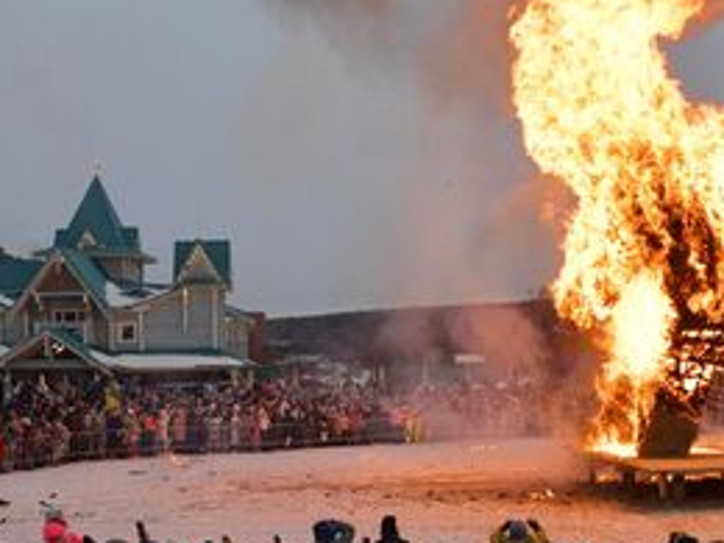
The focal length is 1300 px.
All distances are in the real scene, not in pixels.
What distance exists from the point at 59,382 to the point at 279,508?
111 ft

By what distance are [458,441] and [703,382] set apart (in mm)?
16241

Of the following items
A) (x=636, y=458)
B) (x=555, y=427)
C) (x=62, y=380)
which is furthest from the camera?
(x=62, y=380)

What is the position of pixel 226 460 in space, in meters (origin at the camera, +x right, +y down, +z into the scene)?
(-3.70, 5.20, 35.68)

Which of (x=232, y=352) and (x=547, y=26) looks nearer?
(x=547, y=26)

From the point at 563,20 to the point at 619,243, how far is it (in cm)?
465

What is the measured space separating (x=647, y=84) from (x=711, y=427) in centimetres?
1839

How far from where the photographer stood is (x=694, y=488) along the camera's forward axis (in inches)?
1038

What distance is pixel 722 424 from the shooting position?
41967 millimetres

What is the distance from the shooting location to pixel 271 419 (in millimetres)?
39958

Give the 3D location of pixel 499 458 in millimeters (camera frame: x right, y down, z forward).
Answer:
(3656, 4946, 34123)

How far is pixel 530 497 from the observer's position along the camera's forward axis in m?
25.4

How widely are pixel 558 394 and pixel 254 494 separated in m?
19.9

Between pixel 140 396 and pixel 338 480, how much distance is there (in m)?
20.3

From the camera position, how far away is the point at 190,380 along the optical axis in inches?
2382

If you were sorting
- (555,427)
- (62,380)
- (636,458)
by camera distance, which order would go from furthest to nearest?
(62,380), (555,427), (636,458)

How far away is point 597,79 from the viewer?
26.3 m

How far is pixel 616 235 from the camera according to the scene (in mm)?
25963

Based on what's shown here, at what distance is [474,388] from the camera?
4859 centimetres

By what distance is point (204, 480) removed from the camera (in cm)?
3037

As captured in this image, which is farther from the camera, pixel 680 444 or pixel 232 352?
pixel 232 352

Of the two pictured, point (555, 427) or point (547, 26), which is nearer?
point (547, 26)

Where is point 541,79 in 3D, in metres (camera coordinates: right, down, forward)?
(3.67, -3.92, 26.59)
